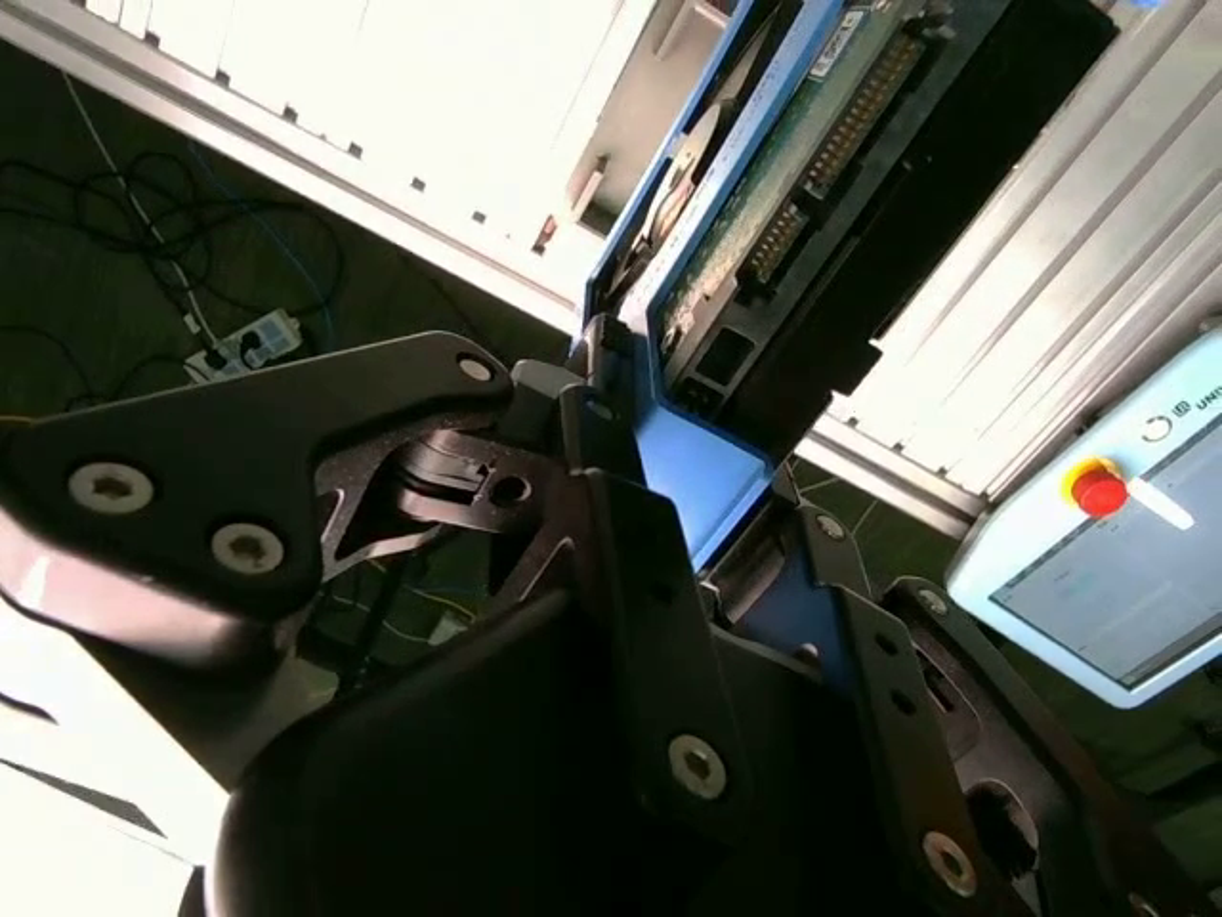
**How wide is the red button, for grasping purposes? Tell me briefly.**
Approximately 30mm.

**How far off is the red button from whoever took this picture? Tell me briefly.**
About 470mm from the camera.

